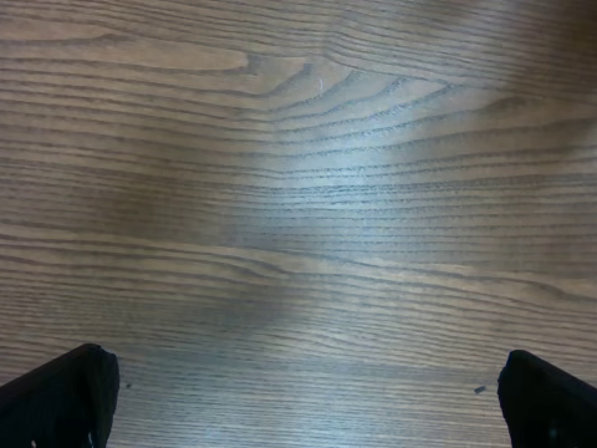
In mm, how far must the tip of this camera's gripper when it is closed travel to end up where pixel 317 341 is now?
183

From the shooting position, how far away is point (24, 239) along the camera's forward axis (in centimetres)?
25.1

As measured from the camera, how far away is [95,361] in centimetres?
9.1

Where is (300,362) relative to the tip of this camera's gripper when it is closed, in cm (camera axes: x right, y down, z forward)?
(0.1, 5.9, 17.7)

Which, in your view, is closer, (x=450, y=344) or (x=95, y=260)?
(x=95, y=260)

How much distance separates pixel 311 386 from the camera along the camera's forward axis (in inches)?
10.78

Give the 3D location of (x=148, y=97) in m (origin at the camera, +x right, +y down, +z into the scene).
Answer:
(-0.092, -0.078, 0.251)

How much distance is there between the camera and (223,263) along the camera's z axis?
0.860ft

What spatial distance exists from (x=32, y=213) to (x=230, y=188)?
0.401 feet

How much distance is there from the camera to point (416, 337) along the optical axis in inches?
10.91

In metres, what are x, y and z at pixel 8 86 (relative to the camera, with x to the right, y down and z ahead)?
(-0.175, -0.083, 0.244)

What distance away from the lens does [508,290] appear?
0.919 feet

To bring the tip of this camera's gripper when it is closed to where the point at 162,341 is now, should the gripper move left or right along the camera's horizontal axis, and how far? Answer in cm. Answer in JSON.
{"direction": "left", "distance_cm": 8.9}

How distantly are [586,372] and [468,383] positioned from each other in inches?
3.62

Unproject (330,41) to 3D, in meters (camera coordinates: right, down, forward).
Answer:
(0.020, -0.116, 0.257)

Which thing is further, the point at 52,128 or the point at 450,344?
the point at 450,344

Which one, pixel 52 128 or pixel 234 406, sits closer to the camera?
pixel 52 128

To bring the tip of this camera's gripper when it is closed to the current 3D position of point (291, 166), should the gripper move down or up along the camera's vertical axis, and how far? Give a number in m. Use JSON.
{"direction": "up", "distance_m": 0.071}

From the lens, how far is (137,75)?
0.249 metres

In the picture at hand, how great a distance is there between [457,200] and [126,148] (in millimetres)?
217

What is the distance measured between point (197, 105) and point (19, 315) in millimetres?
173

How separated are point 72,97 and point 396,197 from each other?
0.212 meters

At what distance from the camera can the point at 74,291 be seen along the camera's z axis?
0.256 m

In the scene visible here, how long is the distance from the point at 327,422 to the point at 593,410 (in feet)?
0.782

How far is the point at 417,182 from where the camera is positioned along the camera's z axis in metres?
0.268
